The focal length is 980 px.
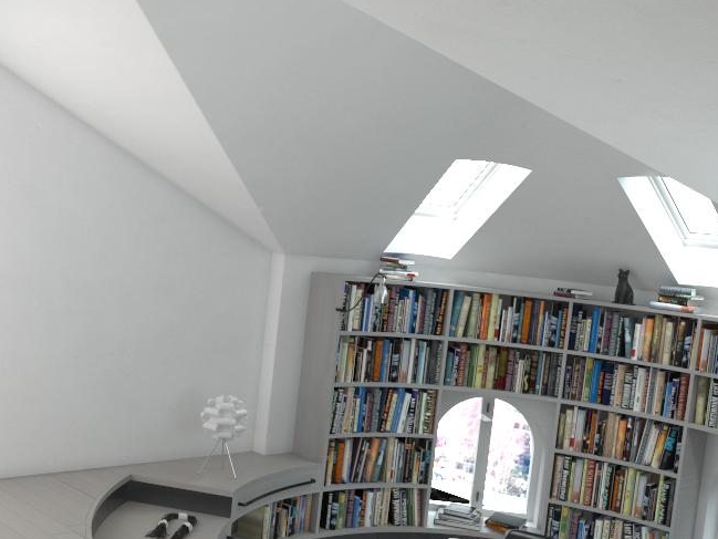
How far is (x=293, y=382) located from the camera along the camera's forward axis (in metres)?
7.24

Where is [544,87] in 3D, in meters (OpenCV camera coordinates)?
(0.64, -0.63, 3.45)

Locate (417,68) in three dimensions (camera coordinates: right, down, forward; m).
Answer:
(0.31, -1.07, 5.26)

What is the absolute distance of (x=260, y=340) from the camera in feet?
23.4

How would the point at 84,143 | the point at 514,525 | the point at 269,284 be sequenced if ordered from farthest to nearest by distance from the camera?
the point at 514,525, the point at 269,284, the point at 84,143

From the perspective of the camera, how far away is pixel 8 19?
15.8 ft

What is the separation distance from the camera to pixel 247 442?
281 inches

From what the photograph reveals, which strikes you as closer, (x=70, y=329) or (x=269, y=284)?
(x=70, y=329)

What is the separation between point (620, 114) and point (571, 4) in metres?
0.61

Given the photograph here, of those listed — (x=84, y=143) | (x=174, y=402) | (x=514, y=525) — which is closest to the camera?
(x=84, y=143)

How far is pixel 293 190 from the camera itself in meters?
6.15

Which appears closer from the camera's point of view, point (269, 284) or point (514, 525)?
point (269, 284)

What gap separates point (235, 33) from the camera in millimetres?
4479

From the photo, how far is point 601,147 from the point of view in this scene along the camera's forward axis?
635 cm

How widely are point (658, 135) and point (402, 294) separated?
4.18 metres

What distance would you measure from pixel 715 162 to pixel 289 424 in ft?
14.6

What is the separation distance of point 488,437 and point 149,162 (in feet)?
17.0

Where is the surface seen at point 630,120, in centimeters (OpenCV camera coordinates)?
(93, -51, 343)

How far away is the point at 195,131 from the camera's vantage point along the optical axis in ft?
17.4

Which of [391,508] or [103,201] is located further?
[391,508]

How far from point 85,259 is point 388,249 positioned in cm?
242

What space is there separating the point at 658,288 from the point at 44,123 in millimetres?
4592

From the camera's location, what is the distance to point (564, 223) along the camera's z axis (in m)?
7.15
